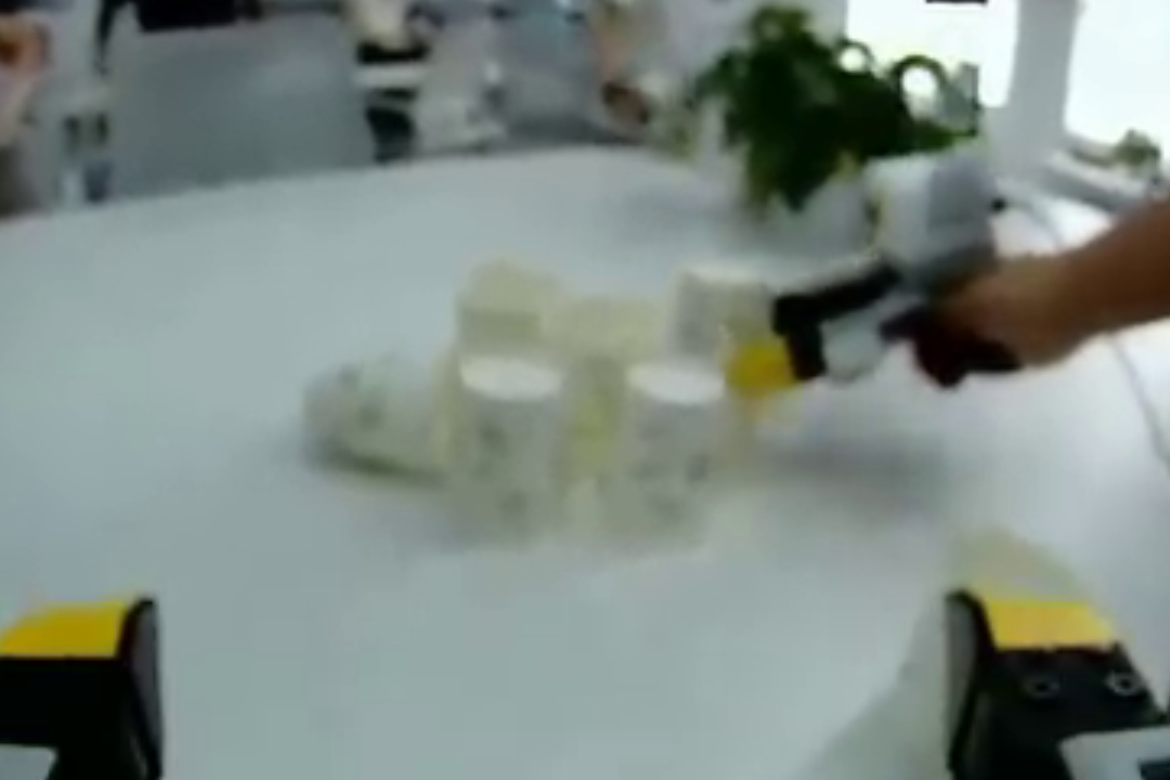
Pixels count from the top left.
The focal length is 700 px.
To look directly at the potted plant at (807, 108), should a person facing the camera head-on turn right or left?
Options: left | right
left
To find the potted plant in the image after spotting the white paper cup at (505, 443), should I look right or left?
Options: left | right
right
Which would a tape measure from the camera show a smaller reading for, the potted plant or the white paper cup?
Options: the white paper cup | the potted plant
the white paper cup
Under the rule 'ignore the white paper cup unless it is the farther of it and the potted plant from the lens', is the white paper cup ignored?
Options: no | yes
yes
